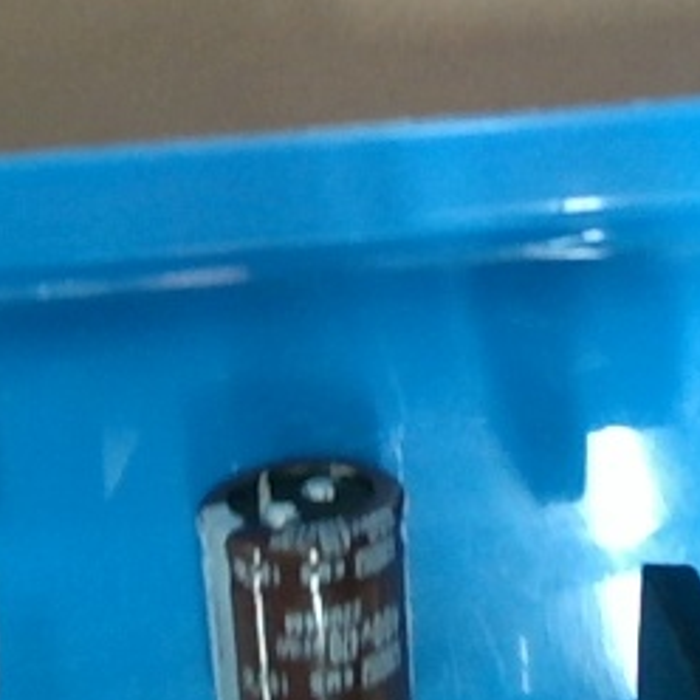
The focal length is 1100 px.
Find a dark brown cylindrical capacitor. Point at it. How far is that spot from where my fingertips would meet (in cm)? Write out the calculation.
Where the fingertips would meet: pixel (315, 623), depth ~ 16.4 cm
Dark brown cylindrical capacitor: pixel (297, 534), depth ~ 14.9 cm
Forward = object depth - fingertip depth = 14.9 - 16.4 = -1.5 cm
Right of the fingertips ~ -0.1 cm
Down from the fingertips ~ -1.8 cm
Distance = sqrt(forward**2 + right**2 + down**2) = sqrt((-1.5)**2 + (-0.1)**2 + (-1.8)**2) = 2.3 cm
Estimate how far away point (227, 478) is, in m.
0.175
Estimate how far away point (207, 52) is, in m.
0.167
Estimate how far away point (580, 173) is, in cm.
13.8
